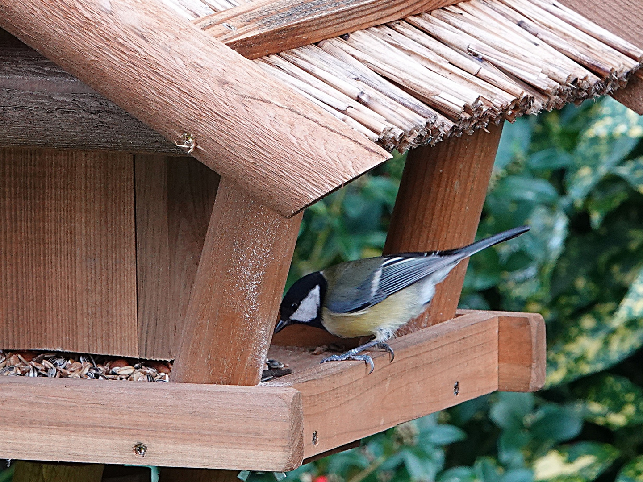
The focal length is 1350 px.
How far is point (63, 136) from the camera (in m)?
0.544
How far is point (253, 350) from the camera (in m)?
0.547
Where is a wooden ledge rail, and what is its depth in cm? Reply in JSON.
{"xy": [416, 376], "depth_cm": 63.9}
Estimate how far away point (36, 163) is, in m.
0.594
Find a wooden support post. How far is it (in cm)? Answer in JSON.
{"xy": [442, 209], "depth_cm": 68.7}
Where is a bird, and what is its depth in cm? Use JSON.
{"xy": [374, 295], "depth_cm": 67.0}
